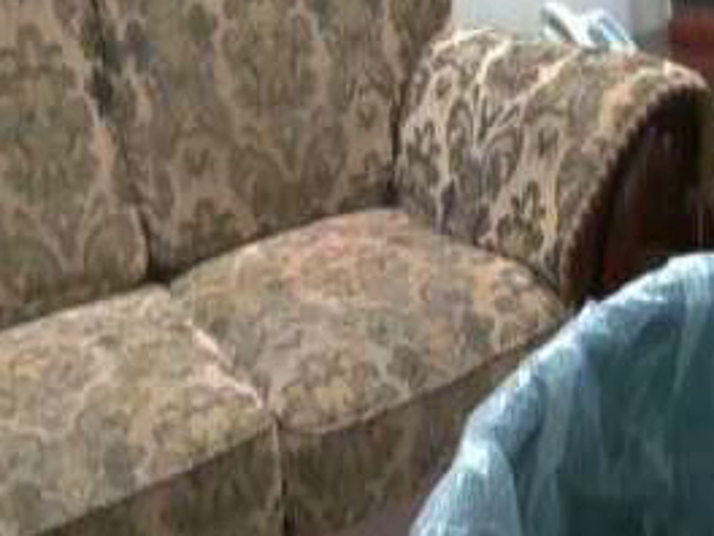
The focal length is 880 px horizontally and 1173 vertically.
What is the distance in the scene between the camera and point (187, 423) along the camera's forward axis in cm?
121.3

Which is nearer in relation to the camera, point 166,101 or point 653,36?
point 166,101

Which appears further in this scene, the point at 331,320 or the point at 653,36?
the point at 653,36

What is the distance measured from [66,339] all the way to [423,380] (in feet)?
2.037

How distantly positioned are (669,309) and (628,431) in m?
0.031

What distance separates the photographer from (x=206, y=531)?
1.188 meters

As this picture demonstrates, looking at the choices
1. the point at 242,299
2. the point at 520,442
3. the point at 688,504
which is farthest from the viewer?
the point at 242,299

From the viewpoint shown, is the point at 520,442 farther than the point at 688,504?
No

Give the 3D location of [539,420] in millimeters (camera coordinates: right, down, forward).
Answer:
(53, 33, 252)

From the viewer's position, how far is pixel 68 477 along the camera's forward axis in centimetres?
114.4

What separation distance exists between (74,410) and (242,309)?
1.168 feet

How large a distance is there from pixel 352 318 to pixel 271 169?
0.462 meters

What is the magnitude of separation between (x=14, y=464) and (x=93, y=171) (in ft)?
2.007

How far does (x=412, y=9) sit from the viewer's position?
191.9 centimetres

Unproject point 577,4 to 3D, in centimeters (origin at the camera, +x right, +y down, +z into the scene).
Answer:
(64.0, -57.0, 256.0)

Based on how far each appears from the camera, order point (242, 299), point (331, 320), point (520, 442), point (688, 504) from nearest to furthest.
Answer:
point (520, 442), point (688, 504), point (331, 320), point (242, 299)

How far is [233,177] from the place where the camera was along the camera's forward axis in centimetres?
177.2

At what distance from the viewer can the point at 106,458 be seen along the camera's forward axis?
3.833 feet

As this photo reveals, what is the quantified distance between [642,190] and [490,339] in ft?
1.167

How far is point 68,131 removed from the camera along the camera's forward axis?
1.669 meters

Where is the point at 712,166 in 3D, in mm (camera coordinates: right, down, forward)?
(637, -137, 1557)

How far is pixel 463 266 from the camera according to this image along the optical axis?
151.9cm

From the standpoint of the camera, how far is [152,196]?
172.8cm
